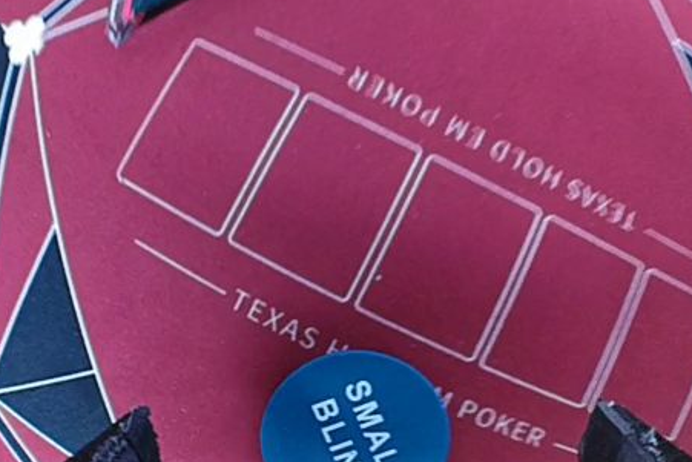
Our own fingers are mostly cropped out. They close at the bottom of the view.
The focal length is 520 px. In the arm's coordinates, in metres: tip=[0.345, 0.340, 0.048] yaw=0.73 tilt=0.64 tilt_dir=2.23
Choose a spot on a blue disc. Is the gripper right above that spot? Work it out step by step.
Blue disc: pixel (355, 425)
Going straight down, the gripper lands at: (370, 411)
Error right in the image ~ -0.004 m
Error up in the image ~ -0.003 m
Image right, in the arm's axes = (cos(yaw), sin(yaw)) = (cos(0.73), sin(0.73)) = (0.745, 0.667)
Image up, in the arm's axes = (-sin(yaw), cos(yaw)) = (-0.667, 0.745)
Move = error right * image right + error up * image up = -0.004 * (0.745, 0.667) + (-0.003) * (-0.667, 0.745) = (-0.001, -0.005) m
New position = tip + move = (0.345, 0.340) + (-0.001, -0.005) = (0.344, 0.335) m
Distance to move = sqrt((-0.001)**2 + (-0.005)**2) = 0.005 m
Lined up (within 0.02 m)? 0.005 < 0.02, so yes
